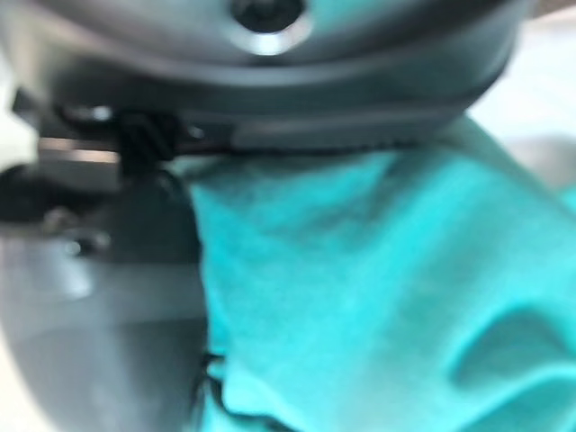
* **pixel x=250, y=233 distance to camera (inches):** 3.2
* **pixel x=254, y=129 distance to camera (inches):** 2.5
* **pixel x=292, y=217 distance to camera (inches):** 3.2
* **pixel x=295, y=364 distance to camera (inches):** 3.1
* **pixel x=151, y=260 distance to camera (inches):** 2.5
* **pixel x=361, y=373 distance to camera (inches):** 3.2
